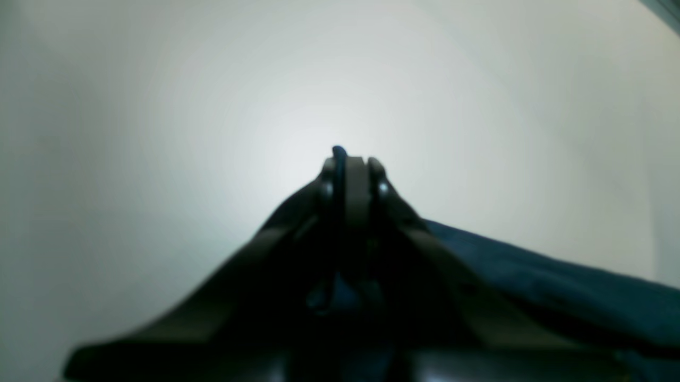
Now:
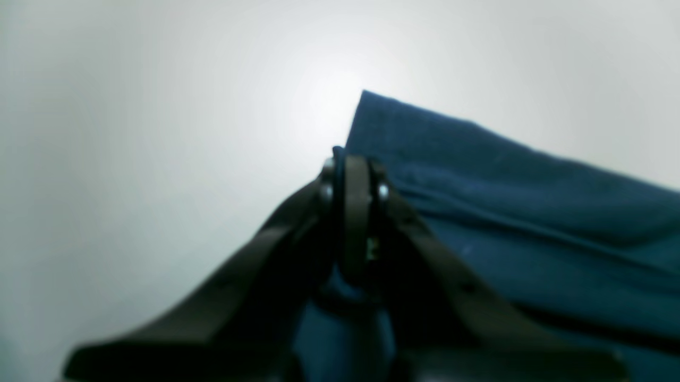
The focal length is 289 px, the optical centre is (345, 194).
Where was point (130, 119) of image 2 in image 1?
[99, 263]
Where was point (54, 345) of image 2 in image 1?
out of view
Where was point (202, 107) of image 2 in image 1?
[163, 250]
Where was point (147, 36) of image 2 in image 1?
[121, 188]
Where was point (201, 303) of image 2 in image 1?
on the gripper
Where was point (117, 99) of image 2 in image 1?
[89, 245]
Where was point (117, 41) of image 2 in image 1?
[95, 193]
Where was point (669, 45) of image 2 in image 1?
[553, 177]
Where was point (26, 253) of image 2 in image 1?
out of view
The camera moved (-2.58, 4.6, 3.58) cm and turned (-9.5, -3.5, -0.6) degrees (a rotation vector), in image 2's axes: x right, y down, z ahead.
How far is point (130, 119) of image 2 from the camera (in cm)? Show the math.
Match in image 1: (99, 263)
Lens distortion: small
With the camera's turn undone = (99, 263) rotated by (9.5, 3.5, 0.6) degrees = (133, 210)
Parallax in y = 210 - 119 = 91 px
Pixels from centre = 210 - 194 = 16 px
Depth = (focal length * move down - pixels from centre * move ahead) / parallax = (289 * 4.6 - 16 * 3.58) / 91 = (1329.4 - 57.28) / 91 = 1272.12 / 91 = 14.0 cm
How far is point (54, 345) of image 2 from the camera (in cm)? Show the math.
Match in image 1: out of view, so can't triangulate
Depth: about 11.6 cm
